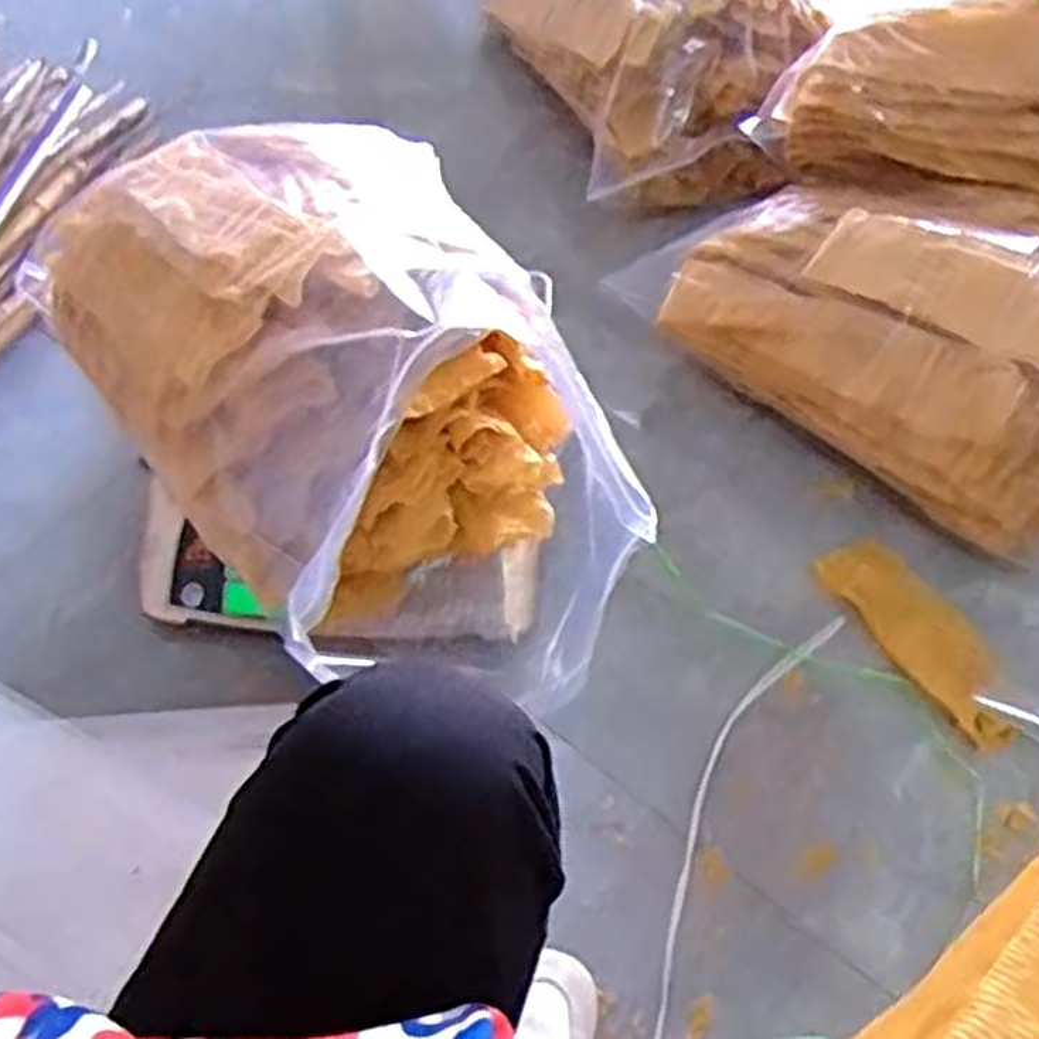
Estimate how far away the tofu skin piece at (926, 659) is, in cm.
85.7
